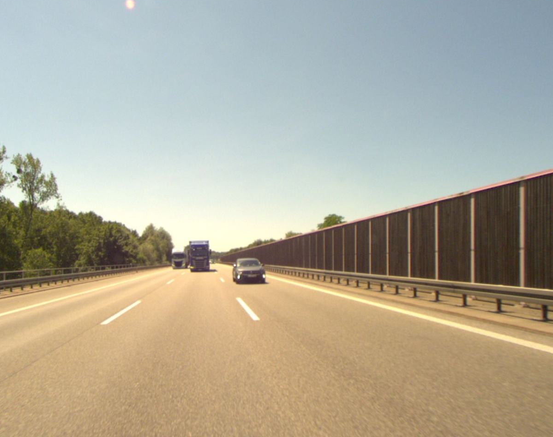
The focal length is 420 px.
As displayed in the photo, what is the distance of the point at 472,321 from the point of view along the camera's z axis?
10.3m

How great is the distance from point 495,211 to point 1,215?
69355mm

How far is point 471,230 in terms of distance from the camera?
14.0m

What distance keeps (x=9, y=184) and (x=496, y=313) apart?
72.7 m

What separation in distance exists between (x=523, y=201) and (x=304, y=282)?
15435mm

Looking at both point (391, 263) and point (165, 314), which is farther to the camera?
point (391, 263)

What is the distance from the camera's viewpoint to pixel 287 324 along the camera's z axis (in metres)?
10.3

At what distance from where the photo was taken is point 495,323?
10.1m

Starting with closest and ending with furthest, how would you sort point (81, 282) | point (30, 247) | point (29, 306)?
point (29, 306) < point (81, 282) < point (30, 247)

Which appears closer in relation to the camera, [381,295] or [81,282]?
[381,295]

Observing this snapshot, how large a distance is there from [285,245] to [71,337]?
116 ft

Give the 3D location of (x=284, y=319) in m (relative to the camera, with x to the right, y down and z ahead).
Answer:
(0.11, 2.73, 11.15)

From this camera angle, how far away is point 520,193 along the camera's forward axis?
12078 millimetres

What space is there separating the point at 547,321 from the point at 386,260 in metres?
10.5

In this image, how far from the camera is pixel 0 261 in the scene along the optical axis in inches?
2298

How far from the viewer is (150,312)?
488 inches

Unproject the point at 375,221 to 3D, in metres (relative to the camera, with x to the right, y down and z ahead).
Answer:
(4.46, 0.26, 21.15)

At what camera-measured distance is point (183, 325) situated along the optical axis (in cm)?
1005

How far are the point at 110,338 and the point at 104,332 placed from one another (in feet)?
3.01

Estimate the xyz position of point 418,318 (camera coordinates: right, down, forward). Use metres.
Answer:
(3.51, 2.62, 11.31)

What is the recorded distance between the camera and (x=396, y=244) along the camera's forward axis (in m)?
18.9

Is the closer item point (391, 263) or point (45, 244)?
point (391, 263)

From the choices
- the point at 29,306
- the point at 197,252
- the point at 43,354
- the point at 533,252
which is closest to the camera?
the point at 43,354
